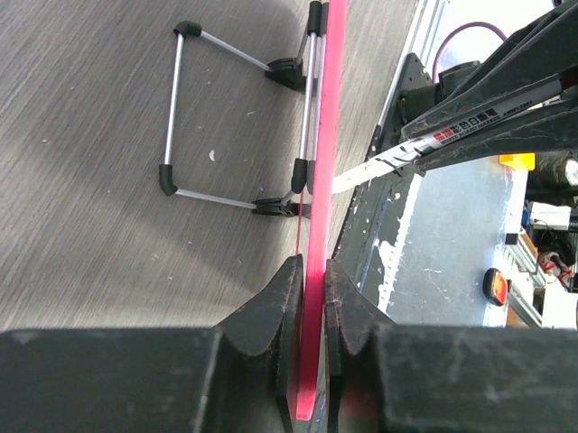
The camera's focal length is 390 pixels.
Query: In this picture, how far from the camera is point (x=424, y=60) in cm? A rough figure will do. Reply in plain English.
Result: Measured from the camera, point (x=424, y=60) is 63 centimetres away.
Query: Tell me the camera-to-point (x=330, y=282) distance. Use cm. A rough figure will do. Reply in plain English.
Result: The estimated depth of point (x=330, y=282) from the camera is 11 centimetres.
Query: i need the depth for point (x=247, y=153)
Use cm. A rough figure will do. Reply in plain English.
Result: From where the picture was taken, point (x=247, y=153) is about 39 centimetres away.
